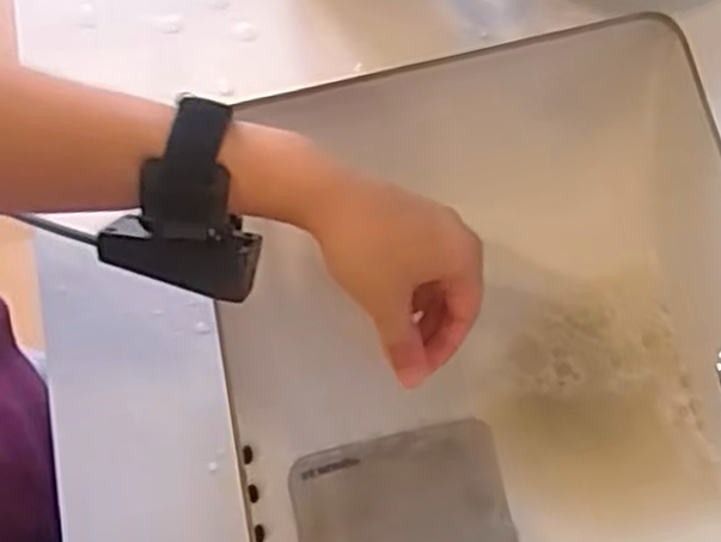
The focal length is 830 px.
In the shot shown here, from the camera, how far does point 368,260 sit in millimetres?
397

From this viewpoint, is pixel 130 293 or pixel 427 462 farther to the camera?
pixel 427 462

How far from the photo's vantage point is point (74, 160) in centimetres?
35.9

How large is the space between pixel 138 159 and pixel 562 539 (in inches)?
14.75

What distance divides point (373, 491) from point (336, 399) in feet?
0.20

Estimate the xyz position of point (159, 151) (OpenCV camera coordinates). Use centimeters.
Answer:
(-8.2, -5.1, 36.1)

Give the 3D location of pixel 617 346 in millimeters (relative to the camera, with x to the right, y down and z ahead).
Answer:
(180, 53, 572)

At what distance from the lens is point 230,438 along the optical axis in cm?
46.8

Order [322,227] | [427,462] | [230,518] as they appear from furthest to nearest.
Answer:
[427,462], [230,518], [322,227]

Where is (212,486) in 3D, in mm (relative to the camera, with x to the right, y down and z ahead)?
(-74, 109, 465)

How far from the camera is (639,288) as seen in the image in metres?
0.57

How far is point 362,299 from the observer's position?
0.41m

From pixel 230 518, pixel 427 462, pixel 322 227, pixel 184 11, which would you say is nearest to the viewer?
pixel 322 227

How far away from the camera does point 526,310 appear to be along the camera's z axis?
1.905ft

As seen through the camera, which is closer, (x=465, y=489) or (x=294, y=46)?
(x=294, y=46)

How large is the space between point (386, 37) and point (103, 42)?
0.17 meters

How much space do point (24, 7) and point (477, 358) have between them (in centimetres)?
36.2

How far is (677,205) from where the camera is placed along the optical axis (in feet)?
1.79

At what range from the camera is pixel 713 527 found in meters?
0.54

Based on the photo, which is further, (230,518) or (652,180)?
(652,180)

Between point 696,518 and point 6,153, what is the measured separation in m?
0.46

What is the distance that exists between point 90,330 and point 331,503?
17.1cm

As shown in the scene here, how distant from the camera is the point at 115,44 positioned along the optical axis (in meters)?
0.52
